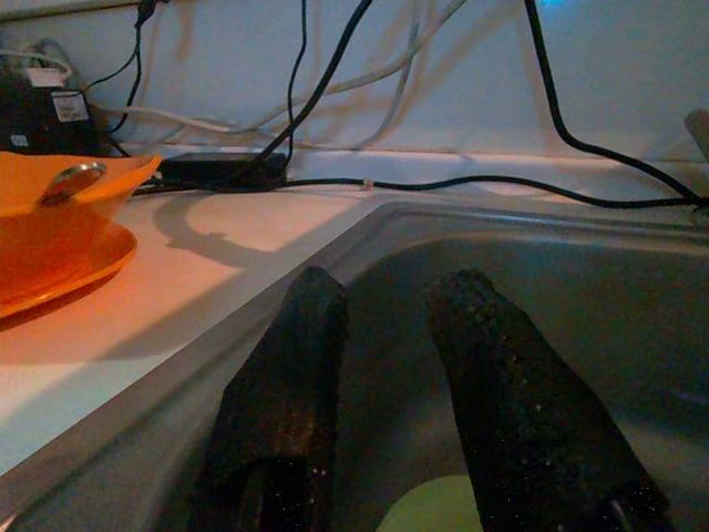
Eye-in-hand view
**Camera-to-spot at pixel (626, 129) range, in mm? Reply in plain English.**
The spot at pixel (626, 129) sits 365 mm from the camera.

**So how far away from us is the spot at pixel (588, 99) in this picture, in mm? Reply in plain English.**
The distance between the lens and the spot at pixel (588, 99) is 367 mm.

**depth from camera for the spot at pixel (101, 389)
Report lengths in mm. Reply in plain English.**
Judging by eye, the spot at pixel (101, 389) is 176 mm from the camera.

